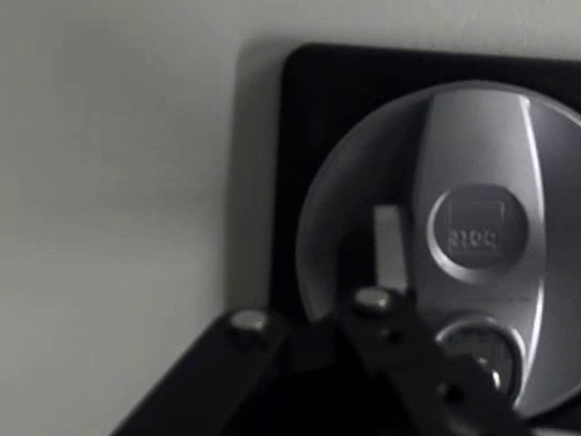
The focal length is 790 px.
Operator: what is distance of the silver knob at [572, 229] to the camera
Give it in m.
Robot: ~0.160 meters
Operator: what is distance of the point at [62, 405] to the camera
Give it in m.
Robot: ~0.193 meters
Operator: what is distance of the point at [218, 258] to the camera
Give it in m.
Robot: ~0.180 meters
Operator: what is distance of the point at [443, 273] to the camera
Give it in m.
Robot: ~0.157 meters
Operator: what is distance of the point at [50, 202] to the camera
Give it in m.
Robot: ~0.183 meters
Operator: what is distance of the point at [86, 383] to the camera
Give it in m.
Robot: ~0.191 meters
